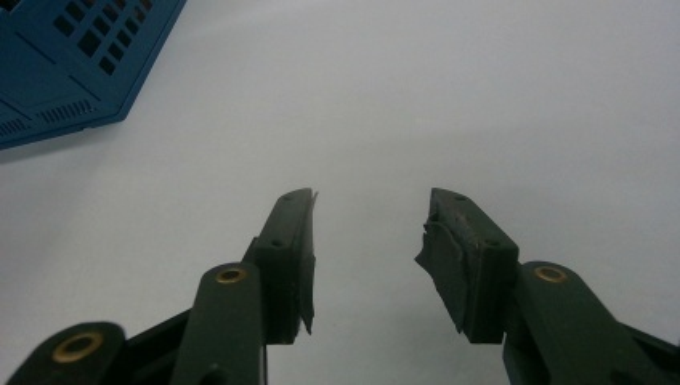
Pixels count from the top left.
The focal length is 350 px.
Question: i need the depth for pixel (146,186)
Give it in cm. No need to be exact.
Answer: Roughly 23 centimeters.

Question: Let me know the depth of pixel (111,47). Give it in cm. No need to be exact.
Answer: Pixel (111,47) sits about 28 centimeters away.

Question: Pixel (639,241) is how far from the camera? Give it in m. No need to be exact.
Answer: The camera is 0.12 meters from pixel (639,241).

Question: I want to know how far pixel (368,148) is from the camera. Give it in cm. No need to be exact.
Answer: 19 centimeters, roughly.

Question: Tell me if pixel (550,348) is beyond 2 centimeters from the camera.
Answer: yes

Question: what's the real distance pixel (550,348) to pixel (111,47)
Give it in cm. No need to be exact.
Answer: Looks like 34 centimeters.

